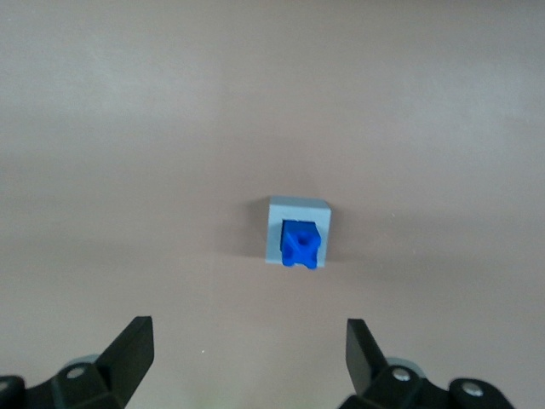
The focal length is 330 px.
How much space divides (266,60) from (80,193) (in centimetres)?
38.4

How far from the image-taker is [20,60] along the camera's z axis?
0.512 m

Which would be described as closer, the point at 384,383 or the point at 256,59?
the point at 384,383

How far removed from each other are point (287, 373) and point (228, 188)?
37.5 cm

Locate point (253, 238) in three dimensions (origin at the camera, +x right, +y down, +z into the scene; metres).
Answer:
(-0.040, 0.058, 0.575)

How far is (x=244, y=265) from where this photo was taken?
58.5 centimetres

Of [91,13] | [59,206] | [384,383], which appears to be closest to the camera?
[384,383]

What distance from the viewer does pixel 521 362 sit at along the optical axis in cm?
63.1

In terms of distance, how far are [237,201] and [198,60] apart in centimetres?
23.3

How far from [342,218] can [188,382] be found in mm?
432

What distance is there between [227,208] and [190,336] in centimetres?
25.8

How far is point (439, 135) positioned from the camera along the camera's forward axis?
0.543m

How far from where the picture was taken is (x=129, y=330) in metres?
0.126

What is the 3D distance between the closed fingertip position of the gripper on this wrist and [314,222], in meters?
0.342

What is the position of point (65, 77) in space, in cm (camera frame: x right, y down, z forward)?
(-33.5, -20.4, 51.8)

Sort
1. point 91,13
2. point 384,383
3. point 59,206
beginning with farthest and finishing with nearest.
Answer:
point 59,206 > point 91,13 > point 384,383

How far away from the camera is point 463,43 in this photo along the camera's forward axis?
1.691 feet

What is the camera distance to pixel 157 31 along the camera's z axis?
50.6cm

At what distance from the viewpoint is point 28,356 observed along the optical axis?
61.3cm

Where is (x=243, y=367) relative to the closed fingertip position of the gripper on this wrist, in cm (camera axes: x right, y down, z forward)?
(-5.2, 25.8, 47.1)

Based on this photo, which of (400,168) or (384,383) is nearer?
(384,383)

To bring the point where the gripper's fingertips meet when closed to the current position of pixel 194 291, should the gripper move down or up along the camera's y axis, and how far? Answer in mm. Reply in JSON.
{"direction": "down", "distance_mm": 104}

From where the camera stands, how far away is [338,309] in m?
0.604

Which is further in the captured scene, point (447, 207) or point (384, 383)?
point (447, 207)

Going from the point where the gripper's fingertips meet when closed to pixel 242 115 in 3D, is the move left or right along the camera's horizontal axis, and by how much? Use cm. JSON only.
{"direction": "left", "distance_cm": 4.6}

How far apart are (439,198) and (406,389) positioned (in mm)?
539

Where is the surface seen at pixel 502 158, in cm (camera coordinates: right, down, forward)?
(38.5, -7.8, 55.2)
